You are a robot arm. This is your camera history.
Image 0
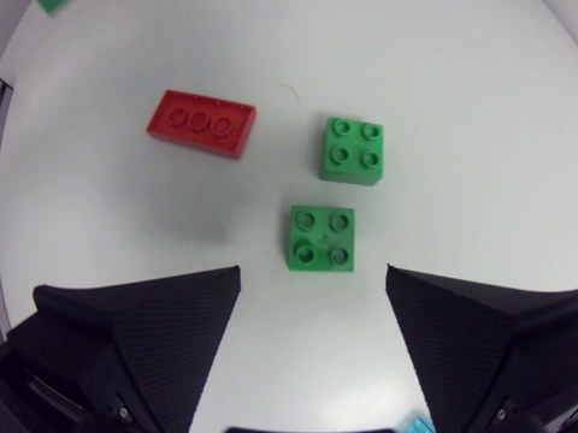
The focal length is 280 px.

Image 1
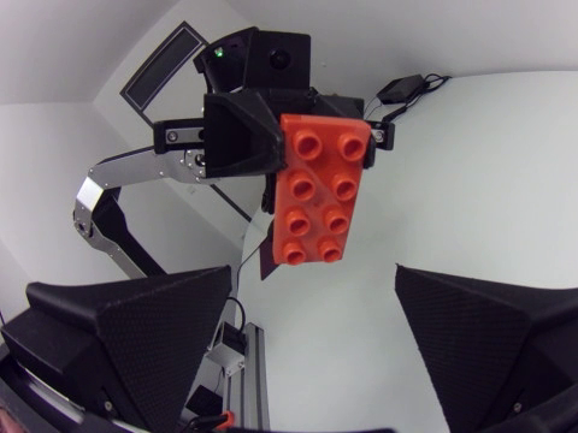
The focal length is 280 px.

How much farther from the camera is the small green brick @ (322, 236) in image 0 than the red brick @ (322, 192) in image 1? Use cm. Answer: 2.4
